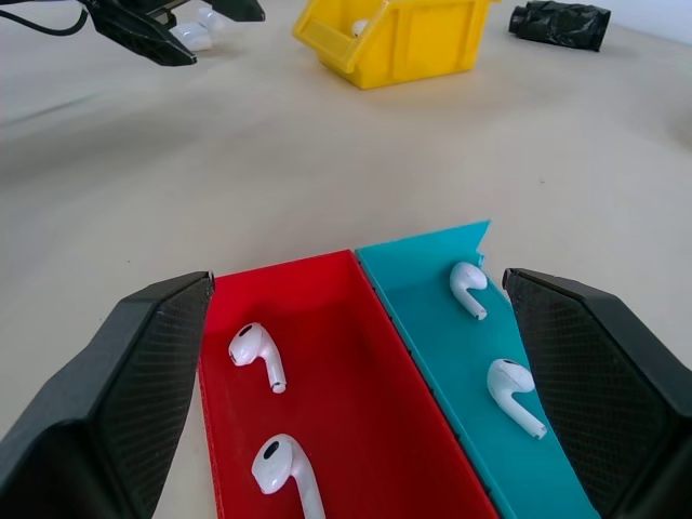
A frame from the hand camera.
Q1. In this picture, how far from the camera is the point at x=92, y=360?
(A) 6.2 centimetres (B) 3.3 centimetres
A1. (A) 6.2 centimetres

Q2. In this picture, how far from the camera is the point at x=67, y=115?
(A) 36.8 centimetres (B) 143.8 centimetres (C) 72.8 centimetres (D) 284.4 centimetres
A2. (A) 36.8 centimetres

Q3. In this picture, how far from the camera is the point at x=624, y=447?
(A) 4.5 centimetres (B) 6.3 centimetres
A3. (B) 6.3 centimetres

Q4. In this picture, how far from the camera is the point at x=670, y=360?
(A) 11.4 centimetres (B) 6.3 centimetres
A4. (B) 6.3 centimetres

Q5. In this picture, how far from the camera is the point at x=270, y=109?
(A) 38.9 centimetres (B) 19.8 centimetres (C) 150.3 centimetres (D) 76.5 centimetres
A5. (A) 38.9 centimetres

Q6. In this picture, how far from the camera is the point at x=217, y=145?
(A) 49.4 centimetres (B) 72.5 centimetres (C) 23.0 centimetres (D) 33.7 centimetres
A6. (D) 33.7 centimetres

